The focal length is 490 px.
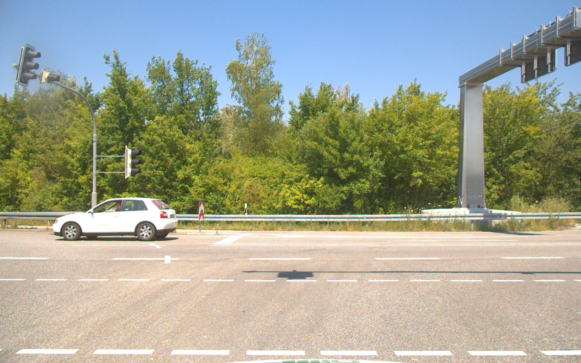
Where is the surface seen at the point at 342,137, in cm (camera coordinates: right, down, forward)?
(261, -214, 2685)

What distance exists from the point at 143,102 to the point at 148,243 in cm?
1791

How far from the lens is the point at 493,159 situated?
3363cm

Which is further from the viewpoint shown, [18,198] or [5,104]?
[5,104]

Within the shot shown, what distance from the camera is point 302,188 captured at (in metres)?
27.4

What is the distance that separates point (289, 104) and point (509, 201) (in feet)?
50.4

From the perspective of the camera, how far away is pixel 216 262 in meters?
10.4

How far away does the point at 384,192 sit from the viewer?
31.9 m

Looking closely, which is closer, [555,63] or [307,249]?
[307,249]

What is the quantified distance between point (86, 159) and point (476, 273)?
88.0 feet

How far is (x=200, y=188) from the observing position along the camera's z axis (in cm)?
2865

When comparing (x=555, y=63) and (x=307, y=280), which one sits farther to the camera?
(x=555, y=63)

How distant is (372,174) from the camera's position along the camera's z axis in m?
25.8

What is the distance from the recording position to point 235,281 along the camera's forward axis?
798 cm

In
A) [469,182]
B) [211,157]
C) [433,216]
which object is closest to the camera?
[433,216]

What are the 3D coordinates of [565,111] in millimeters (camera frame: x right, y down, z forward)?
(17488, -4145, 31606)

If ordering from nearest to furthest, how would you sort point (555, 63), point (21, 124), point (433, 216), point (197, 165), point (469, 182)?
point (555, 63) < point (433, 216) < point (469, 182) < point (197, 165) < point (21, 124)

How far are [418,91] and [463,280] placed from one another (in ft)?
75.1

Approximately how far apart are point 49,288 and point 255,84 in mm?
33056

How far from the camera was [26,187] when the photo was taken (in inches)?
1397

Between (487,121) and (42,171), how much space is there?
30.9 metres

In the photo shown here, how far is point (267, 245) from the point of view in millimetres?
14574

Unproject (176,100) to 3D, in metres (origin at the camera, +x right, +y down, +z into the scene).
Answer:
(-8.17, -5.08, 33.56)
